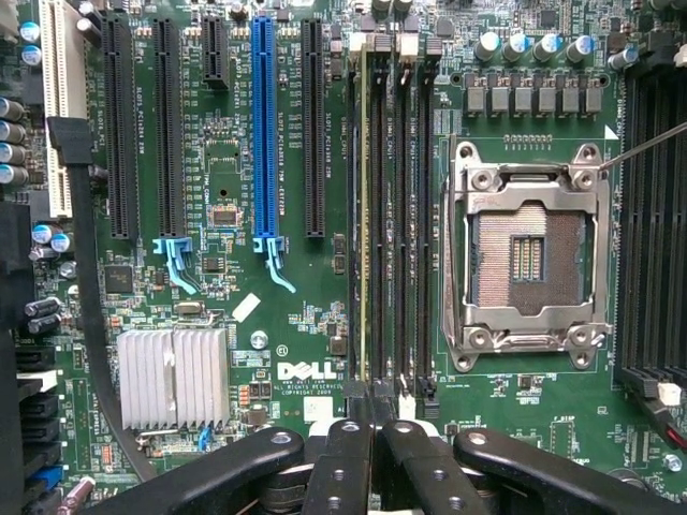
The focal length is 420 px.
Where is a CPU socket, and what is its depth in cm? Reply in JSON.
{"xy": [526, 227], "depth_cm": 18.9}
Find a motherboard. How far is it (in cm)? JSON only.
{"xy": [345, 190], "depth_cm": 18.9}
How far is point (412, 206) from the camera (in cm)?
18.9
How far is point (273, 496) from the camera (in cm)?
9.2
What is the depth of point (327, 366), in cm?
19.3
